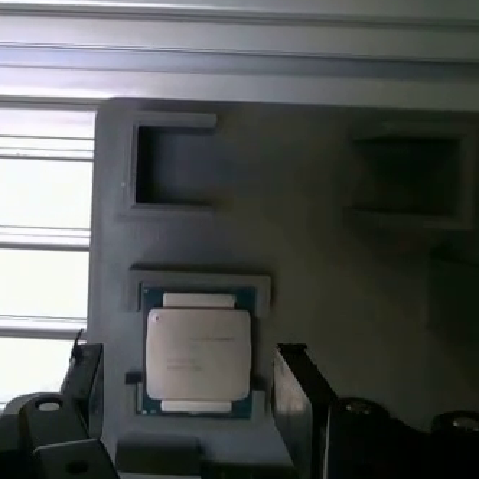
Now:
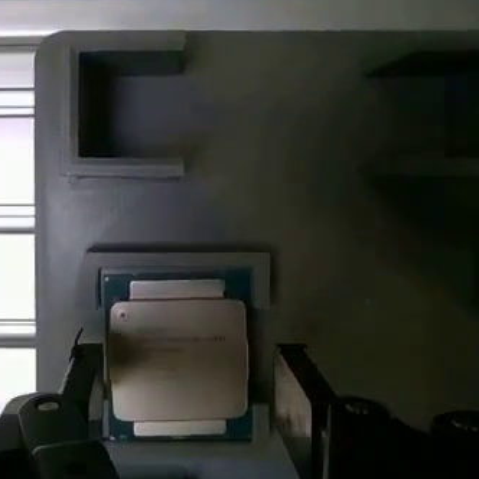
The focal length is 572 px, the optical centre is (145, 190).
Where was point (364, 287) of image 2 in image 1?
[342, 305]
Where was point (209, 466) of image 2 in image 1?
[217, 438]
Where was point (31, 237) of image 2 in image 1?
[86, 254]
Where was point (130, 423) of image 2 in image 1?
[158, 400]
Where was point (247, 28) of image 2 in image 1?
[261, 99]
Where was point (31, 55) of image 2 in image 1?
[92, 113]
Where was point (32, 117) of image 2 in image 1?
[91, 161]
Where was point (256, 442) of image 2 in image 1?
[253, 420]
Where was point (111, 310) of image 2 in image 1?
[148, 314]
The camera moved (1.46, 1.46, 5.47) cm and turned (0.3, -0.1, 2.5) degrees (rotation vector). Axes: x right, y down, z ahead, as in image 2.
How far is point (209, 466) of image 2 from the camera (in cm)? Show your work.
Match in image 1: (217, 438)
Lens distortion: small
Corrected for the turn = (217, 438) rotated by (-0.3, 0.1, -2.5) degrees = (229, 438)
Shift in y = 438 - 466 = -28 px
Pixels from centre = 438 - 190 = 248 px
Depth = (focal length · move down - pixels from centre · move ahead) / shift = (572 · 1.46 - 248 · 5.47) / (-28) = (835.12 - 1356.56) / (-28) = -521.44 / (-28) = 18.6 cm
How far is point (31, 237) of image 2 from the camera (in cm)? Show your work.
Match in image 1: (86, 254)
Lens distortion: small
Corrected for the turn = (86, 254) rotated by (-0.3, 0.1, -2.5) degrees = (90, 260)
Shift in x = 90 - 31 = 59 px
Pixels from centre = 90 - 145 = -55 px
Depth = (focal length · move right - pixels from centre · move ahead) / shift = (572 · 1.46 - (-55) · 5.47) / 59 = (835.12 - (-300.85)) / 59 = 1135.97 / 59 = 19.3 cm
